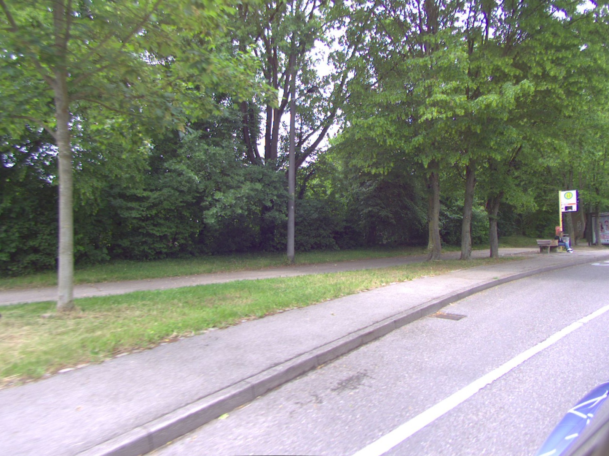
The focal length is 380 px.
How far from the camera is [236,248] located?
1993 cm

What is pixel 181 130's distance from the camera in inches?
221

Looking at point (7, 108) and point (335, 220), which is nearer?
point (7, 108)

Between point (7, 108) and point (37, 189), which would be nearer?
point (7, 108)

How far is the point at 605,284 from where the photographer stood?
33.7ft

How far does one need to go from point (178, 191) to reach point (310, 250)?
322 inches

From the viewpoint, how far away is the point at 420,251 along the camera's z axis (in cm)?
2304

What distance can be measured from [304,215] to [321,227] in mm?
1672

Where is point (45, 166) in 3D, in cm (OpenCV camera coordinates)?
(-791, -182, 1098)

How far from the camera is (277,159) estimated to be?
21.0 meters

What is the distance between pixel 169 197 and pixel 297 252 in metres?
7.81

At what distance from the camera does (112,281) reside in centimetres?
1079

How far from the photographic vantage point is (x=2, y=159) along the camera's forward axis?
11.7 meters

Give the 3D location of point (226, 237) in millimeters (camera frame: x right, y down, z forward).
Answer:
(-3831, 437, 18275)

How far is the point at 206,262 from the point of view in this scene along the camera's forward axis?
15.4 m

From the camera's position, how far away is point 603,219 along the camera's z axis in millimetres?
28370

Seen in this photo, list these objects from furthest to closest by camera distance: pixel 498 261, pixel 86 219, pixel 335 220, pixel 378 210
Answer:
pixel 335 220, pixel 378 210, pixel 498 261, pixel 86 219

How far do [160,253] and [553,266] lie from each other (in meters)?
14.8

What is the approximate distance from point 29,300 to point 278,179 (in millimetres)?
11343

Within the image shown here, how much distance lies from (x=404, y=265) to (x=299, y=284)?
6904 mm

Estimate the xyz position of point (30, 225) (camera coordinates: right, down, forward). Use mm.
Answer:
(-8411, -72, 11032)

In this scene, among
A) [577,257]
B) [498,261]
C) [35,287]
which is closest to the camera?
[35,287]

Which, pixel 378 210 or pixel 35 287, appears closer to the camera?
pixel 35 287
